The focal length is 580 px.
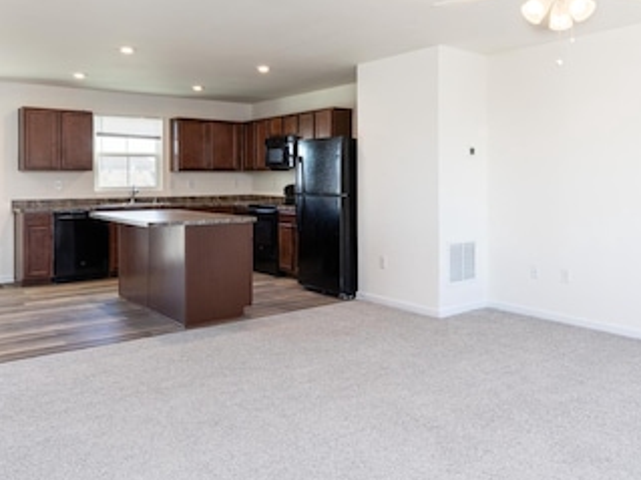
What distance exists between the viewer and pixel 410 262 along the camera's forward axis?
561 cm

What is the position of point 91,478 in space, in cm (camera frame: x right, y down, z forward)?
(-94, 100, 272)

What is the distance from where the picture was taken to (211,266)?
5.37 meters

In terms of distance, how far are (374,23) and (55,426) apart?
3.37 metres

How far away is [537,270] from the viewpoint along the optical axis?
206 inches

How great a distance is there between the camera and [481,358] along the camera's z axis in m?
4.13

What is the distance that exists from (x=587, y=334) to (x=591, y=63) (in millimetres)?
2285

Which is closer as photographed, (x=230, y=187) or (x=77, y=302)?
(x=77, y=302)

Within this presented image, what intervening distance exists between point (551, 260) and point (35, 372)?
161 inches

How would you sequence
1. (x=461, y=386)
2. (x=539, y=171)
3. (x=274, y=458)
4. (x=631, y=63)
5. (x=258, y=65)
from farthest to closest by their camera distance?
(x=258, y=65), (x=539, y=171), (x=631, y=63), (x=461, y=386), (x=274, y=458)

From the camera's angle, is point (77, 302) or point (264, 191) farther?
point (264, 191)

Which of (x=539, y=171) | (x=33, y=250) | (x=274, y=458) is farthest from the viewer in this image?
(x=33, y=250)

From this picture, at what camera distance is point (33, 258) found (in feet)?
24.6

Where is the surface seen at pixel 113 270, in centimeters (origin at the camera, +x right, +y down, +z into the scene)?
(-260, 35, 798)

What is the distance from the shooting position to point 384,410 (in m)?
3.29

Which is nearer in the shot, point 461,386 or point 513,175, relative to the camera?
point 461,386

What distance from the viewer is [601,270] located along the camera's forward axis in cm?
469

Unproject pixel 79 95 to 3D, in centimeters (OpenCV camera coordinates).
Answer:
(-313, -195, 802)

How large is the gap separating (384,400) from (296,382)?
0.63 m

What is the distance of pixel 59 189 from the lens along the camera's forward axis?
8112 millimetres

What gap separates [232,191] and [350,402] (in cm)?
642

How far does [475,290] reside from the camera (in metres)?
5.63

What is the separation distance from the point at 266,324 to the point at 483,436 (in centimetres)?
274
